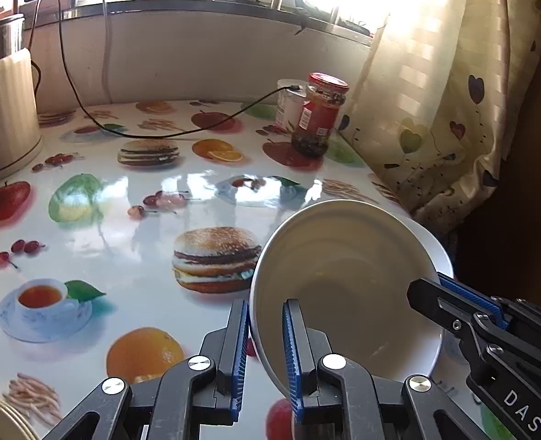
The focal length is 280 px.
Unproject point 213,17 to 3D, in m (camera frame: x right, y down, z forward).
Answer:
(-0.109, -0.405, 0.444)

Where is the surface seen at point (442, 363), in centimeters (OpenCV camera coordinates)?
(18.7, 15.0, 23.1)

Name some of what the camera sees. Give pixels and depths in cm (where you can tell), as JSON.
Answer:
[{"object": "table", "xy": [117, 225], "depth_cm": 27.1}, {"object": "black cable", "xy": [154, 137]}, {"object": "white plate", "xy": [349, 290], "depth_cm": 16.0}]

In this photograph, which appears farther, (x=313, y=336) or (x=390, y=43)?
(x=390, y=43)

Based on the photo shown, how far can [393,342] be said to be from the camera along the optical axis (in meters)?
0.143

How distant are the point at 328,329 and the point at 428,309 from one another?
0.194 ft

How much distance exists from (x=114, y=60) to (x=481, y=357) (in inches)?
25.53

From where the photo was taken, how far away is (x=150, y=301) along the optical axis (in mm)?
221

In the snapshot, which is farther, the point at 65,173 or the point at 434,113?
the point at 434,113

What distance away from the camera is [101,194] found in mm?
298

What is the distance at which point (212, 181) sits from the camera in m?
0.360

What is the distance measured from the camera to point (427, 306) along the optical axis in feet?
0.415

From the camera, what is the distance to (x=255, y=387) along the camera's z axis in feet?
0.623

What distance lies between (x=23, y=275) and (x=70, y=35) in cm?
47.3

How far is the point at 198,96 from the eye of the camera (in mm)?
556

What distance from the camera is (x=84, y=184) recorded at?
30.4cm

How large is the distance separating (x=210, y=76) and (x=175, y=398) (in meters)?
0.600

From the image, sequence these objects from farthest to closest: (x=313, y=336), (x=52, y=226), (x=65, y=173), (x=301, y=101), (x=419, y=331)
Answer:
(x=301, y=101) > (x=65, y=173) > (x=52, y=226) > (x=419, y=331) > (x=313, y=336)
